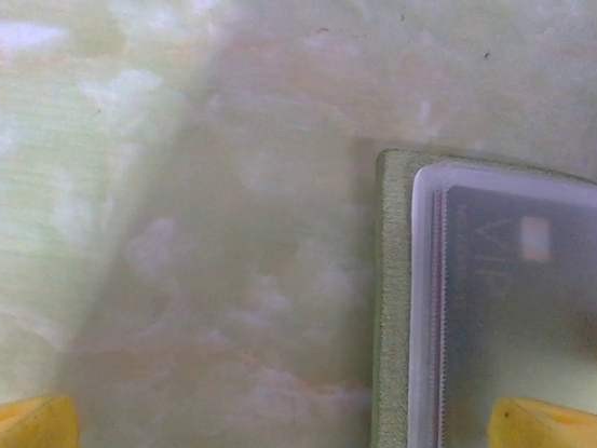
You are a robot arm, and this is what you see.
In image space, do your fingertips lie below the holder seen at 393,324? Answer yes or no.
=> yes
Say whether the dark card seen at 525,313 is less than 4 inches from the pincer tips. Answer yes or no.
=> yes
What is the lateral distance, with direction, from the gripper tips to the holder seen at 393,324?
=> 1 inch to the right
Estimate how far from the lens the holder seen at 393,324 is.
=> 4 inches
